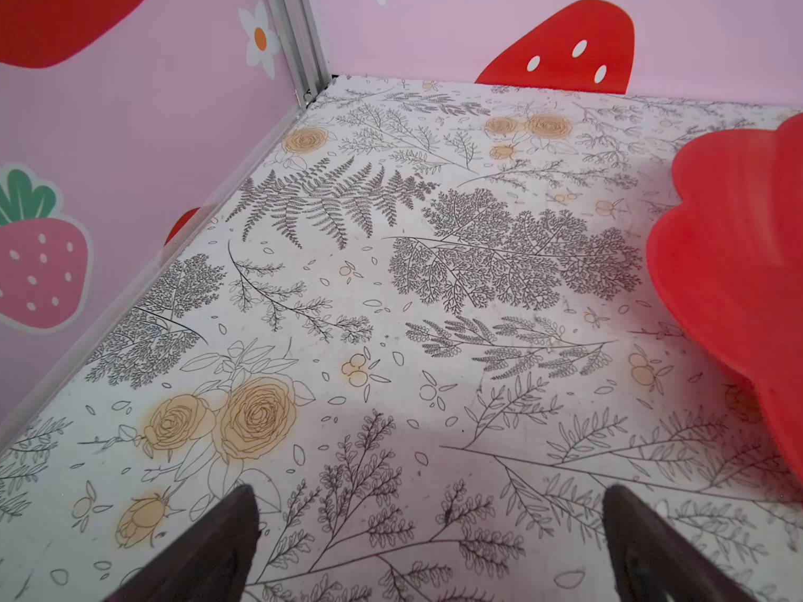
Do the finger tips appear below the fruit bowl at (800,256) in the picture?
Yes.
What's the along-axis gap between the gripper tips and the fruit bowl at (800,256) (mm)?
Still 130 mm.
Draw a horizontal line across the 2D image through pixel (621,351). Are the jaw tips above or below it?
In the 2D image, the jaw tips are below pixel (621,351).
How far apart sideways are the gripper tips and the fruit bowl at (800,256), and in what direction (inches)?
Estimate: 8.5 in right.
